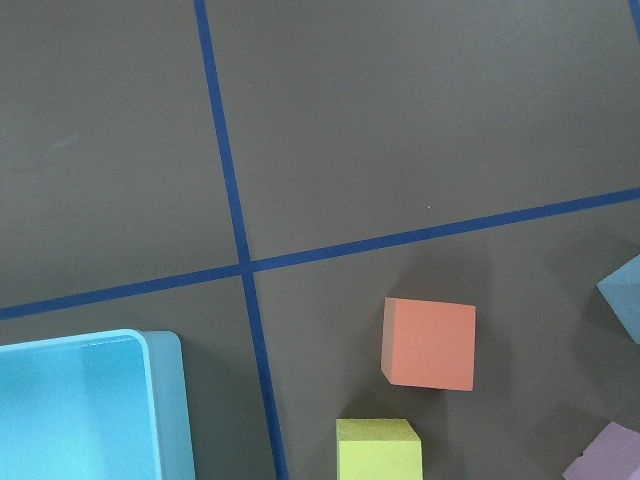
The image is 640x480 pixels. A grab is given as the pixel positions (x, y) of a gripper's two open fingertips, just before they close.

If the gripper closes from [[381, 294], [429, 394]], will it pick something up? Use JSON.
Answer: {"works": true}

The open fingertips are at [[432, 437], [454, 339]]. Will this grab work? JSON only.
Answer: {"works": false, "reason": "finger_hits_object"}

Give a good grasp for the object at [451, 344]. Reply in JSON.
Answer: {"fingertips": [[421, 289], [430, 390]]}

